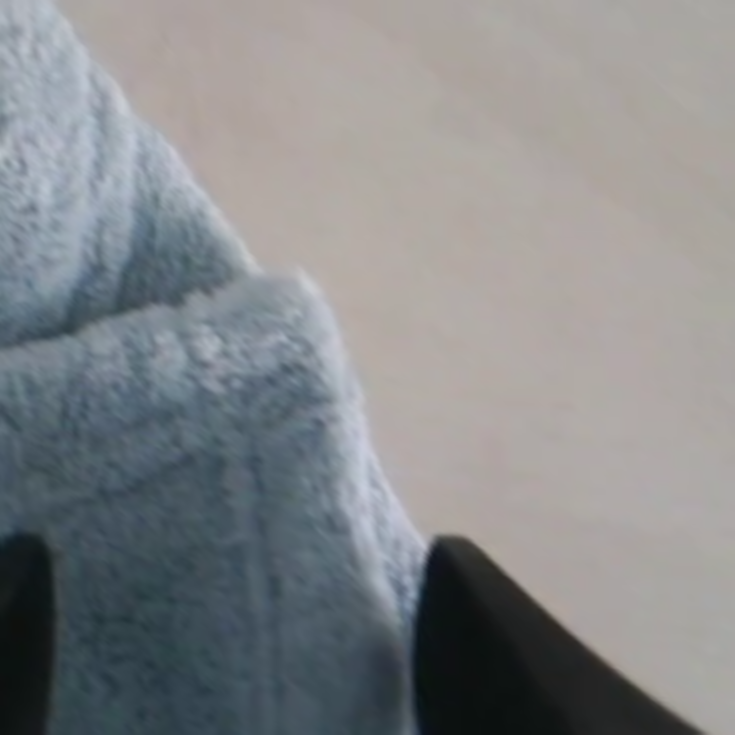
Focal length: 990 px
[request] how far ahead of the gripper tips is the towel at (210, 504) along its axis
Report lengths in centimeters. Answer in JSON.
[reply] {"estimate_cm": 1.7}
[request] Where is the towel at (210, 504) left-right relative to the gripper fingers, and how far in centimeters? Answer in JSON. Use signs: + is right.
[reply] {"right_cm": -0.4}
